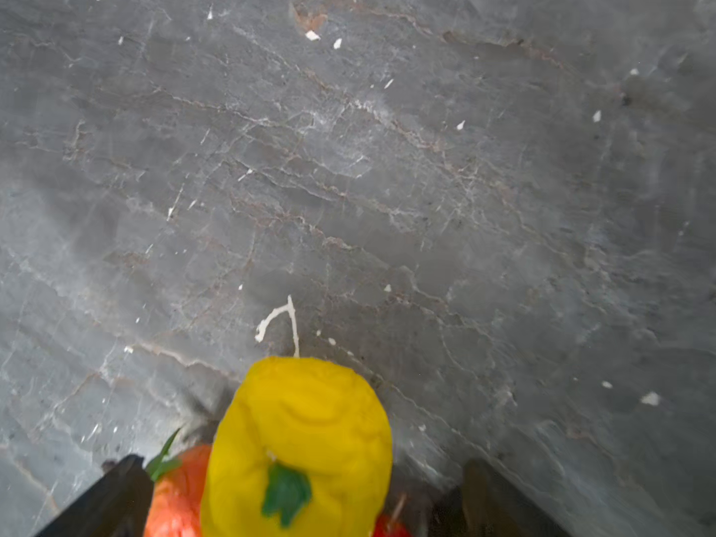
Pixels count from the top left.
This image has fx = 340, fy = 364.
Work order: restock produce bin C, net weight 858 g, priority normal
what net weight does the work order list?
858 g

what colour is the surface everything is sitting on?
grey with pale veins

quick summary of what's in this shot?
A yellow, lumpy fruit- or pepper-like item with a green piece on it sits beside red and orange-red items between two dark gripper fingers, on a grey, veined, stone-like surface with white specks.

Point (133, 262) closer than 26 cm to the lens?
yes

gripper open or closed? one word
Open

